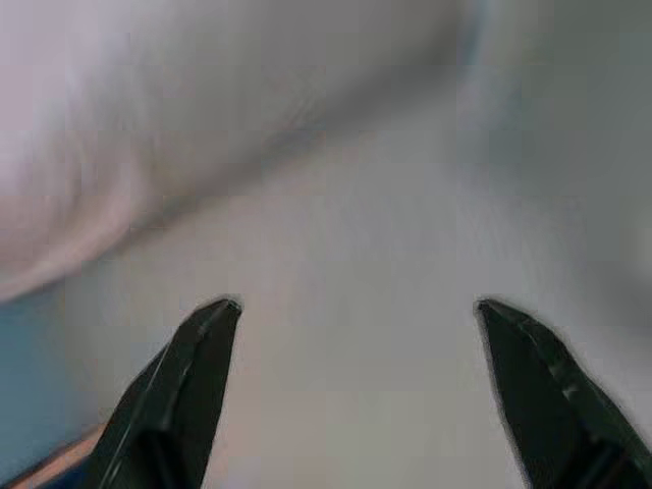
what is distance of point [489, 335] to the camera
About 10.4 cm.

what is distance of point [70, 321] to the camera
About 82.4 cm.

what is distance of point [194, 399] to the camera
About 7.9 cm.

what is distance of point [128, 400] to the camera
About 7.1 cm.

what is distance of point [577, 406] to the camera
About 7.1 cm.

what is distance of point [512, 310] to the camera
About 9.6 cm.

